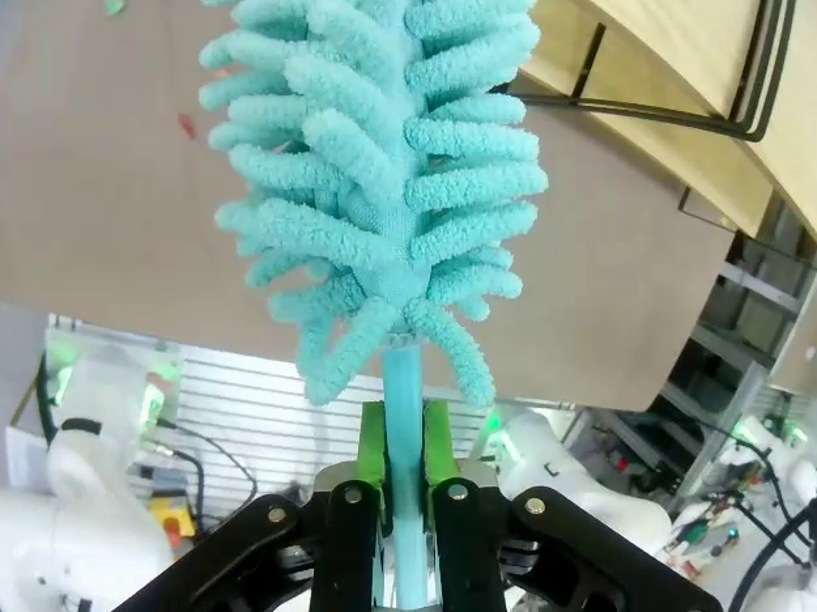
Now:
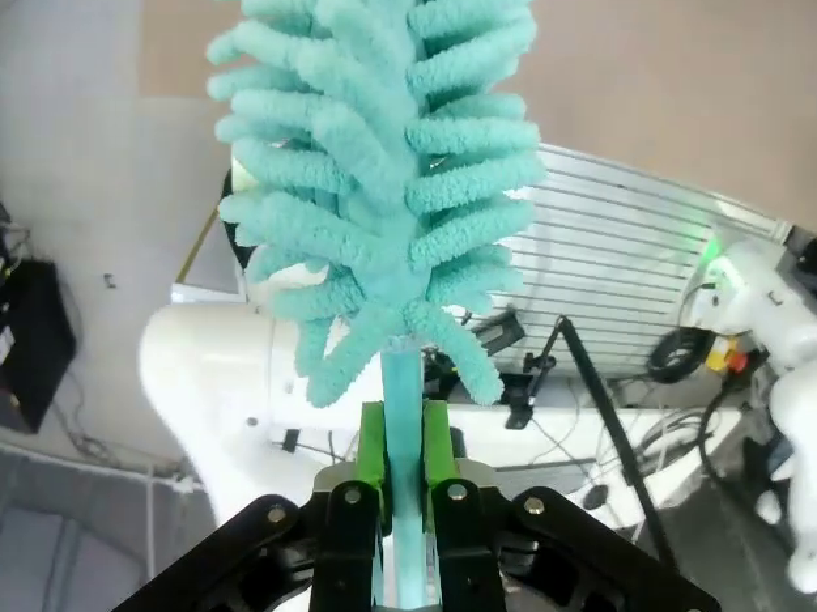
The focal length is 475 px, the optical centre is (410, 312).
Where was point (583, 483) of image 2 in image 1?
out of view
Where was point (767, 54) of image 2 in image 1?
[526, 260]
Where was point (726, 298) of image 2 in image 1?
[506, 469]
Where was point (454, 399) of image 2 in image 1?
hidden
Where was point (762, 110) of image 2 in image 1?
[519, 312]
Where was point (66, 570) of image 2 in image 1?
out of view
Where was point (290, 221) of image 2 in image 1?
moved
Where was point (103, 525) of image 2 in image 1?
out of view
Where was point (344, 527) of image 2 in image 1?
on the gripper
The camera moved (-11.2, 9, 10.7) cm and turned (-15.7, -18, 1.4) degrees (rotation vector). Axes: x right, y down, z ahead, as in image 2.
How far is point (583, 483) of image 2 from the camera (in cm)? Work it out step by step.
Same point in image 1: out of view, so can't triangulate
Depth: about 107.4 cm
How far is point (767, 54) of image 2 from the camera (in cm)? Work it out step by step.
Same point in image 1: (526, 260)
Lens distortion: too large to triangulate
Depth: about 41.4 cm
